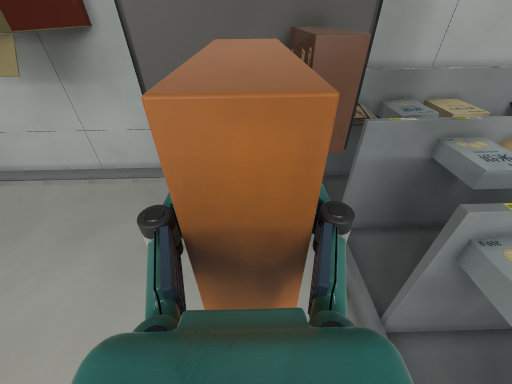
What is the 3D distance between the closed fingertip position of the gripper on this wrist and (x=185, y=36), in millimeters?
349

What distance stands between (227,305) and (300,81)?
0.118 meters

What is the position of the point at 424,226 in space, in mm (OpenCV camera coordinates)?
(639, 131, 878)

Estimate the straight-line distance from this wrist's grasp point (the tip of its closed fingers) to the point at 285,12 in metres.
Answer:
0.346

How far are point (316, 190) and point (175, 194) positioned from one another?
0.050 meters

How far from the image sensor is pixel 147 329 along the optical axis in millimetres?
62

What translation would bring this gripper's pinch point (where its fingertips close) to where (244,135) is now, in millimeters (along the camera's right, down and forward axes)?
(1, -15, -68)

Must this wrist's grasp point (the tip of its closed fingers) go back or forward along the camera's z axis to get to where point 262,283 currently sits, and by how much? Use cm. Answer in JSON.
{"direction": "back", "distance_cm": 1.9}

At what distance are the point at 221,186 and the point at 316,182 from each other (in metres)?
0.033

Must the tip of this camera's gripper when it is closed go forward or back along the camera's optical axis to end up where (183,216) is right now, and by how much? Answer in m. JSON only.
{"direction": "back", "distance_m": 0.048}

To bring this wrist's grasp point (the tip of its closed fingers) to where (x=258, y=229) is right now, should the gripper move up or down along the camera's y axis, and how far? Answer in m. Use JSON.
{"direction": "down", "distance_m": 0.017}

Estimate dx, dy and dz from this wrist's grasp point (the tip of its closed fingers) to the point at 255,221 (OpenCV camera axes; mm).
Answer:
(5, 14, -46)

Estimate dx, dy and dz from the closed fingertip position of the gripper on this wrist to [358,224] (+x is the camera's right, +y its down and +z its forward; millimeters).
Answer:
(387, 123, 726)

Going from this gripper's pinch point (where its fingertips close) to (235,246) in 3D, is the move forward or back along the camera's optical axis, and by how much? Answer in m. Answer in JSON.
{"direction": "back", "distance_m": 0.037}

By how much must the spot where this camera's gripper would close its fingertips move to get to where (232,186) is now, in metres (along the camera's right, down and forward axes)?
(-0.003, 0.000, -0.056)

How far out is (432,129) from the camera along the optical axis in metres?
0.639

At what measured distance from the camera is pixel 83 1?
838 mm

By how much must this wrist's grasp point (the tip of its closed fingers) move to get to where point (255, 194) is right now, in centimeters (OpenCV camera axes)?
(0.5, 0.3, -5.4)

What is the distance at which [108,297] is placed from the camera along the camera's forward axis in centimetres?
69.7

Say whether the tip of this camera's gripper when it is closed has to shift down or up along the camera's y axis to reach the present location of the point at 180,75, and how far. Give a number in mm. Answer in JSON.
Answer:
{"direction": "up", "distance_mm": 38}
